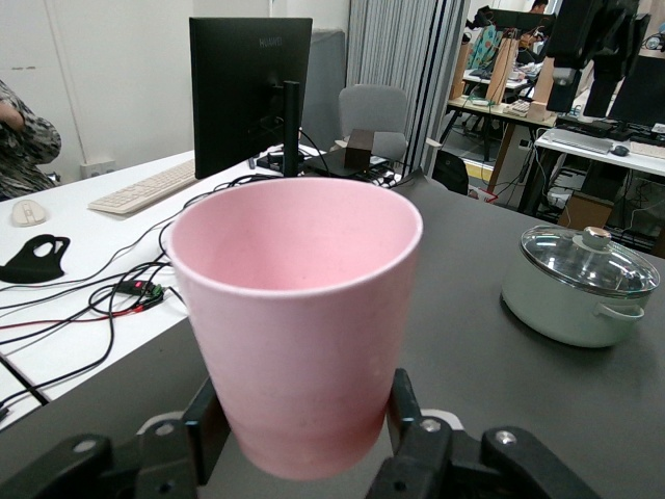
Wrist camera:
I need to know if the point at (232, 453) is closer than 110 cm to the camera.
Yes.
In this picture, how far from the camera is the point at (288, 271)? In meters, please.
0.15 m.
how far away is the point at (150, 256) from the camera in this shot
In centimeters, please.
87 cm.
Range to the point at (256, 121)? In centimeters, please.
99 cm.
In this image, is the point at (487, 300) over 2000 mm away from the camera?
No.
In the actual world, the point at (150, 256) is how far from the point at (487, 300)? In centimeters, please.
73 cm.
